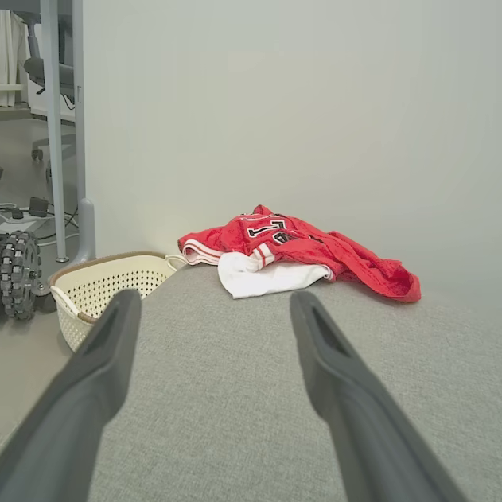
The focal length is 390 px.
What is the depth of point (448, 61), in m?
0.632
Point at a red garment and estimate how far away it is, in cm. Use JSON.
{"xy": [276, 237], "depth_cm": 49.0}
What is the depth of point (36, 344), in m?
0.832
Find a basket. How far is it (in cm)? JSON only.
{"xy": [85, 283], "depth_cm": 91.0}
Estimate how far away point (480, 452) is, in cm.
26.2
